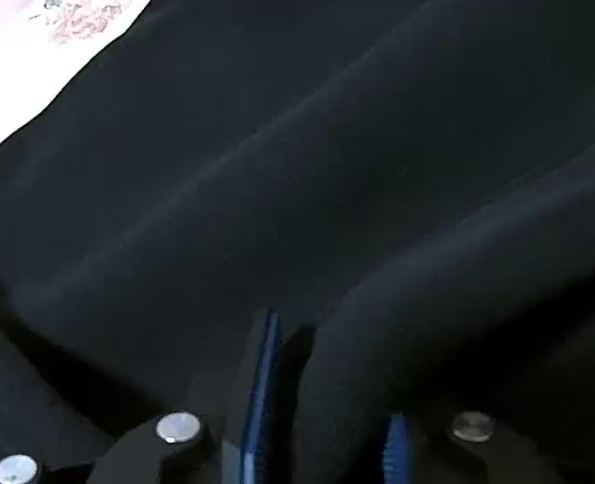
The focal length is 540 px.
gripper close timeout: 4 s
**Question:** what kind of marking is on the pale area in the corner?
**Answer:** a faint pinkish printed design

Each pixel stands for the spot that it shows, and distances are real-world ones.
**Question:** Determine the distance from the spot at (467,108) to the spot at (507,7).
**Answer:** The vector from the spot at (467,108) to the spot at (507,7) has a length of 35mm.

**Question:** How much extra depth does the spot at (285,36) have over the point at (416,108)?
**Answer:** Seen from the camera, the spot at (285,36) lies further off than the point at (416,108) by about 57mm.

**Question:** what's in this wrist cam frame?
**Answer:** A gripper's two fingers are up against folds of dark fabric, with a bit of a pale surface showing in the top left corner.

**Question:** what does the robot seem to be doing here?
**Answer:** It looks like it's handling a piece of cloth, maybe grasping or folding it.

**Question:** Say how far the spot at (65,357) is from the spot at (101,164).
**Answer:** Between the spot at (65,357) and the spot at (101,164), the distance is 82mm.

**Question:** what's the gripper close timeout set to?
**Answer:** 4 s

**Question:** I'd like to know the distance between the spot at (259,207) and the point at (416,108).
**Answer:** The 3D distance between the spot at (259,207) and the point at (416,108) comes to 51mm.

